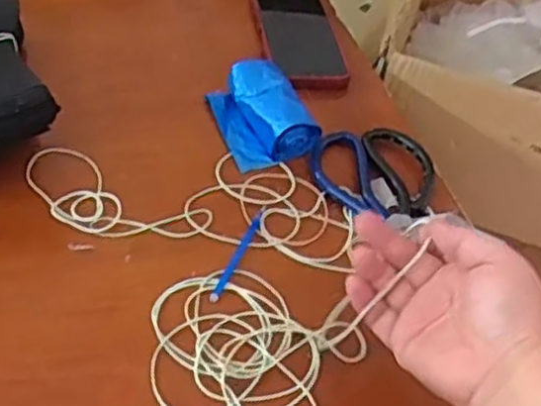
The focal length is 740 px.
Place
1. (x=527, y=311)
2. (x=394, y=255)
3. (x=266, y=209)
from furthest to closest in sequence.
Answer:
1. (x=266, y=209)
2. (x=394, y=255)
3. (x=527, y=311)

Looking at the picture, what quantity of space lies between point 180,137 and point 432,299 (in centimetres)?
29.1

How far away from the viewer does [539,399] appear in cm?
36.7

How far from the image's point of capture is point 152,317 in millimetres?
519

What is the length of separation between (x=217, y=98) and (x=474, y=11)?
581 millimetres

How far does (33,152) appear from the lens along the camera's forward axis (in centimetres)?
61.8

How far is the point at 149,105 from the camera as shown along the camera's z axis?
0.674 metres

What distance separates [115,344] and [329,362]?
0.146m

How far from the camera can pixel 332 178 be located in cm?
65.1

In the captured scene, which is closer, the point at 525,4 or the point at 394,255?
the point at 394,255

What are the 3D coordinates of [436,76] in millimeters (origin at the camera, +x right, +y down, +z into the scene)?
(173, -131, 780)

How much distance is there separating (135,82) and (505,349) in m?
0.428

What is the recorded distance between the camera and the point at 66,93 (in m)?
0.672

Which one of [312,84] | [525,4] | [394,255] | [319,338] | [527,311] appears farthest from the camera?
[525,4]

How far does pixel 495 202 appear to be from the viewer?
2.671 ft

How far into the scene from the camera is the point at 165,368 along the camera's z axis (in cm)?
49.2

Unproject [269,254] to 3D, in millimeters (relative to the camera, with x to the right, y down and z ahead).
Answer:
(-1, 40, 575)

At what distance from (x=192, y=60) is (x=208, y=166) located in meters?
0.142

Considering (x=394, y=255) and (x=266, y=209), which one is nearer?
(x=394, y=255)

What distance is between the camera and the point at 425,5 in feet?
3.716

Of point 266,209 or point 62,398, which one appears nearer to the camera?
point 62,398

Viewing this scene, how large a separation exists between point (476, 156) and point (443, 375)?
43.3 centimetres

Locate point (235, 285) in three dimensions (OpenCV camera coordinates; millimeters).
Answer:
(-26, 61, 550)
